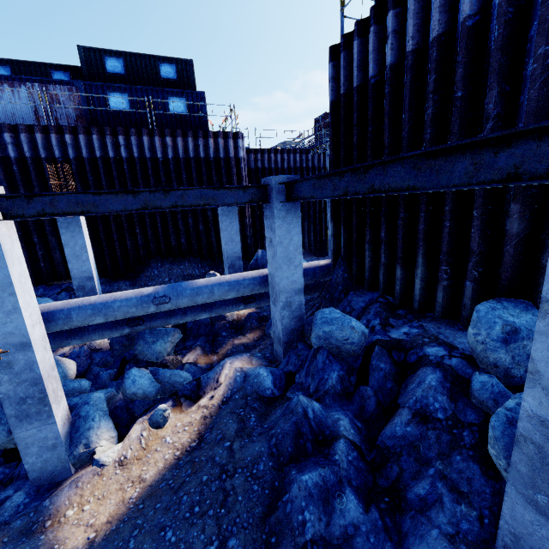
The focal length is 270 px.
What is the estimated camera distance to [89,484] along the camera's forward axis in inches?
181

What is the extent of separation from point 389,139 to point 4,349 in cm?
786

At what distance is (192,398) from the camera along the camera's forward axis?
638cm

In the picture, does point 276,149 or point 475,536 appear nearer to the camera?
point 475,536

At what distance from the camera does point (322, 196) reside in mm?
4395

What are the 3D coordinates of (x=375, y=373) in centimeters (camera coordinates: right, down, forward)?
(165, 162, 450)

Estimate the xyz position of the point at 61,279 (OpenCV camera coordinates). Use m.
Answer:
(-9.71, 0.21, 12.50)

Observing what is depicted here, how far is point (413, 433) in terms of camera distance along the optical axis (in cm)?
346

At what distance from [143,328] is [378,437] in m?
6.38

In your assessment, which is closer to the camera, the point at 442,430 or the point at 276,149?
the point at 442,430

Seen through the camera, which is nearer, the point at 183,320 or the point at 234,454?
the point at 234,454

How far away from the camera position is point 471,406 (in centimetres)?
341

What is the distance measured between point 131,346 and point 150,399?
2.44 meters

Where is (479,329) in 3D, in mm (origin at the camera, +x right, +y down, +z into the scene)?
(2802, 755, 3744)

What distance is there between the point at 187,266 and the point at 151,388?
27.8ft

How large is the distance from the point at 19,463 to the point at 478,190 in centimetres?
971

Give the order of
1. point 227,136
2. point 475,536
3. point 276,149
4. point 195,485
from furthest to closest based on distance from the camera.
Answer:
1. point 276,149
2. point 227,136
3. point 195,485
4. point 475,536

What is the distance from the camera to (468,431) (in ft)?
10.5

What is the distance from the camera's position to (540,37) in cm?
336

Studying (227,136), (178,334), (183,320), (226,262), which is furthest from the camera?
(227,136)

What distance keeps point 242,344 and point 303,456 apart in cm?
493

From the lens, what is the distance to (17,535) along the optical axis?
4.06 meters

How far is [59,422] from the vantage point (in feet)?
16.2
